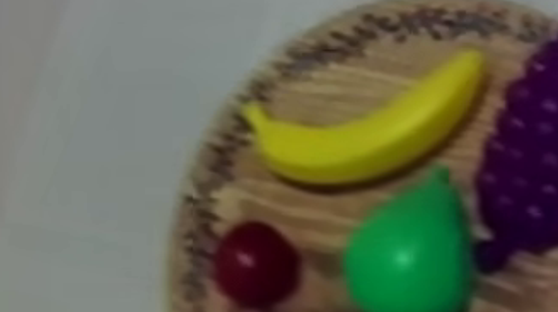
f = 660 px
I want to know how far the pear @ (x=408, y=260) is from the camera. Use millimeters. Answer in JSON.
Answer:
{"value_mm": 318}
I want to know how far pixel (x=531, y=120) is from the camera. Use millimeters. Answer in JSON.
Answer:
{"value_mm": 319}
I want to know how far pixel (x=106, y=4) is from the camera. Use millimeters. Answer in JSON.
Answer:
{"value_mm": 597}
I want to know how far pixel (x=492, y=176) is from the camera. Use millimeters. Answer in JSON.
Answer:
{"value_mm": 326}
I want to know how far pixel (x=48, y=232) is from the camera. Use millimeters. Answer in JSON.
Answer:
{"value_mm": 539}
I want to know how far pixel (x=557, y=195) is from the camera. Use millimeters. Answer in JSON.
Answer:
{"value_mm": 313}
